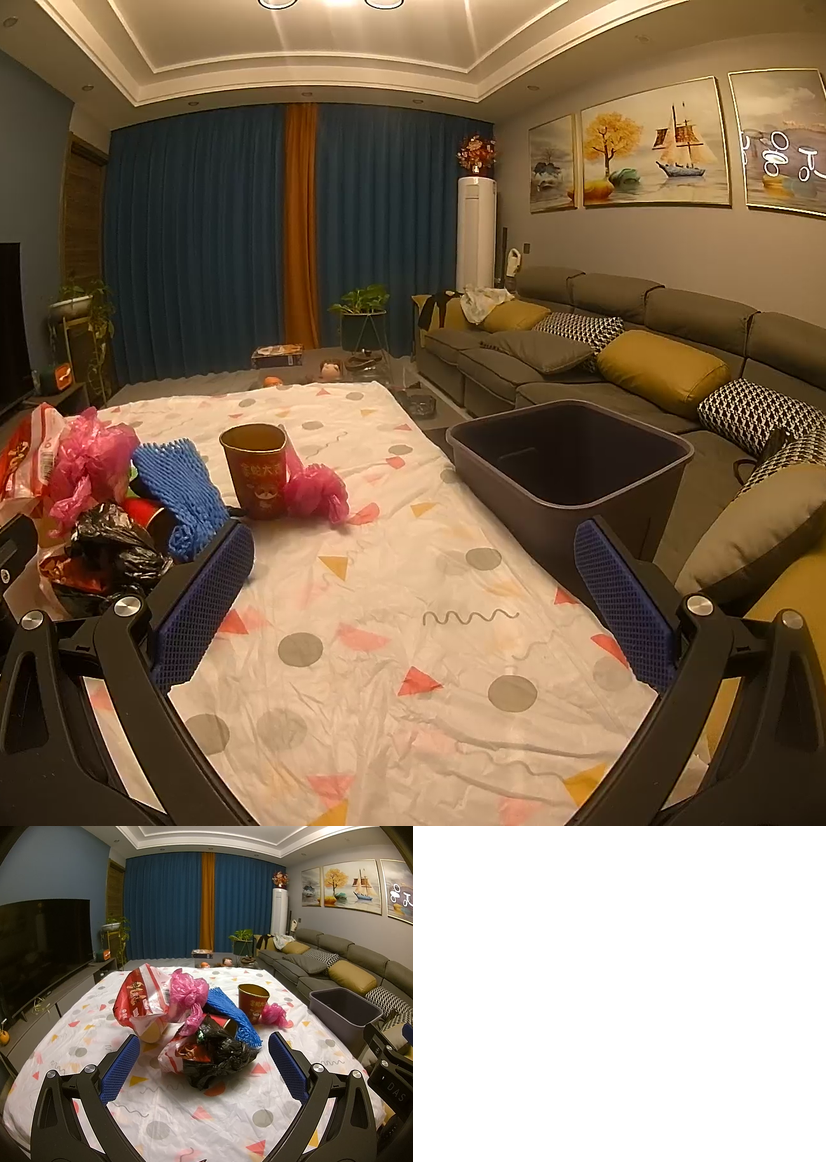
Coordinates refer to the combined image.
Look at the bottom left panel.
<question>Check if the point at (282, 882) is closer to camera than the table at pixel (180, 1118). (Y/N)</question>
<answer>N</answer>
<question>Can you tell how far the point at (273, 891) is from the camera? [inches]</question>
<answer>106.1 in</answer>
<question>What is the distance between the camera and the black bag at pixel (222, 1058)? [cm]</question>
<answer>22.8 cm</answer>
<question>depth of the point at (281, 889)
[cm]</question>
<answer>253.6 cm</answer>
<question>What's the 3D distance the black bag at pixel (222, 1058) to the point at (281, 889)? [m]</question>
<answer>3.576 m</answer>
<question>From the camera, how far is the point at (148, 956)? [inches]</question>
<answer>128.3 in</answer>
